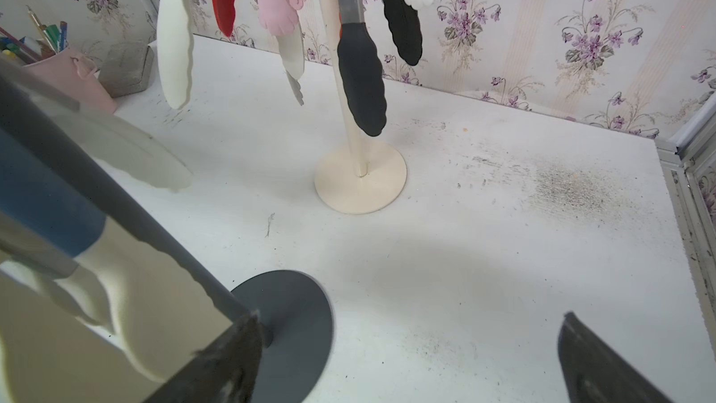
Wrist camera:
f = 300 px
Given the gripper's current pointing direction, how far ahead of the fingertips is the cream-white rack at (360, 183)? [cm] 32.4 centimetres
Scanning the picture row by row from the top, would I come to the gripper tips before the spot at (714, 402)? yes
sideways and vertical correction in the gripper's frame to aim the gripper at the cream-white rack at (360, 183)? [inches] left by 2.6 inches and down by 5.4 inches
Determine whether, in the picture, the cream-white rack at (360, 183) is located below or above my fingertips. above
